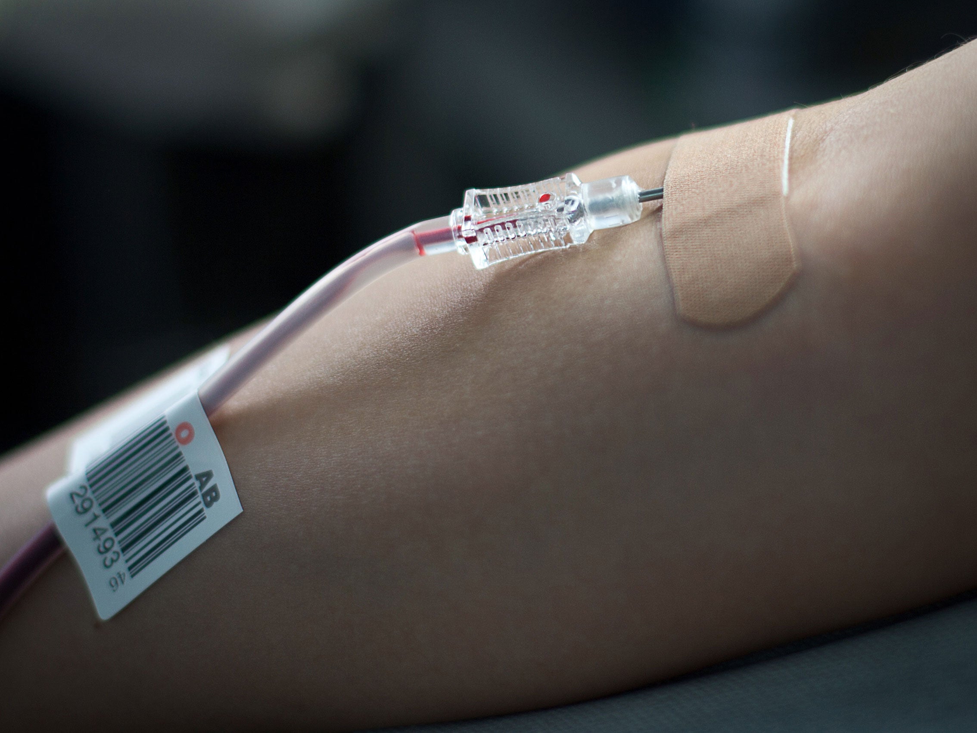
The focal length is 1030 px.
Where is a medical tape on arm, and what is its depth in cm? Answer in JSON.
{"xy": [730, 221], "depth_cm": 16.7}
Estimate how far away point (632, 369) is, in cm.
17.1
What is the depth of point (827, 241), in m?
0.162
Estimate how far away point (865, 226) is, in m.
0.160
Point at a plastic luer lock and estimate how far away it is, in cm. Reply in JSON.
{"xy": [539, 216], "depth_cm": 18.4}
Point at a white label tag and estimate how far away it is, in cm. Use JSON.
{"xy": [144, 505], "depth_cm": 19.4}
